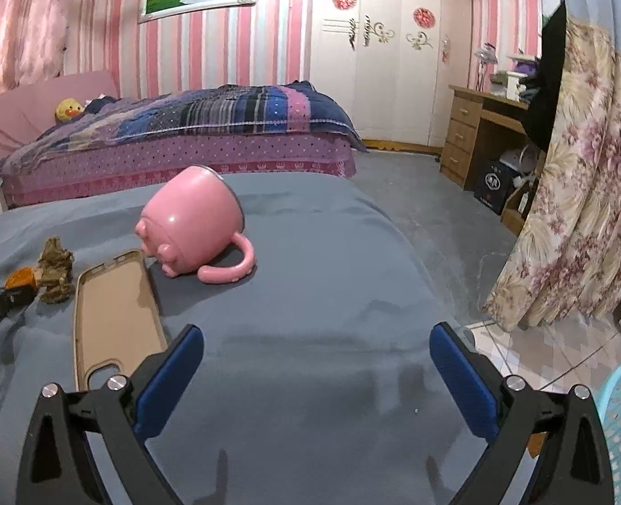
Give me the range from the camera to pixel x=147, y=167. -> 993 millimetres
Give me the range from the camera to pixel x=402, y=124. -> 2313 millimetres
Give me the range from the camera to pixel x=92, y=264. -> 214 millimetres
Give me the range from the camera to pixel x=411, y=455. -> 109 millimetres
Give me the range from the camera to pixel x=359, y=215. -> 293 millimetres
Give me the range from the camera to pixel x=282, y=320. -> 184 millimetres
